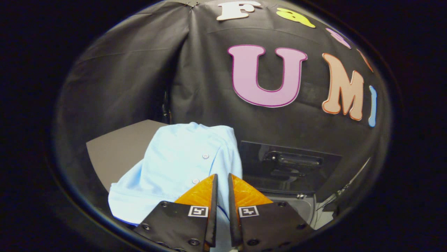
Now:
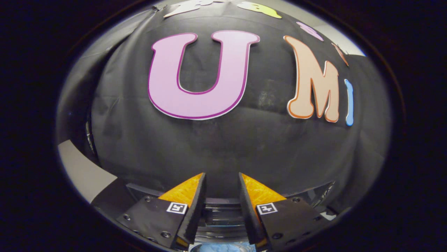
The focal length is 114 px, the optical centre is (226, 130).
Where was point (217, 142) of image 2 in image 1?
[277, 123]
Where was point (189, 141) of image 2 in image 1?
[259, 120]
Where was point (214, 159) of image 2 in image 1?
[273, 134]
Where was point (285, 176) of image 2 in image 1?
[318, 160]
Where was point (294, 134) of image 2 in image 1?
[327, 126]
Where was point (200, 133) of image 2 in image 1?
[267, 116]
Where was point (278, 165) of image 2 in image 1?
[314, 147]
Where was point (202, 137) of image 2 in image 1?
[268, 119]
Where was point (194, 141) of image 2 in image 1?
[263, 121]
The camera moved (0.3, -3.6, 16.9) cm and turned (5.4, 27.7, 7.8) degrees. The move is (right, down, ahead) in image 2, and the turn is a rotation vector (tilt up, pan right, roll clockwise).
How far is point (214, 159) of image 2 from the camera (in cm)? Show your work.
Match in image 1: (273, 134)
Lens distortion: too large to triangulate
Estimated depth ~ 29.9 cm
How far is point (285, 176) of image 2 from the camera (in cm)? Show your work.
Match in image 1: (318, 160)
Lens distortion: too large to triangulate
Estimated depth ~ 33.0 cm
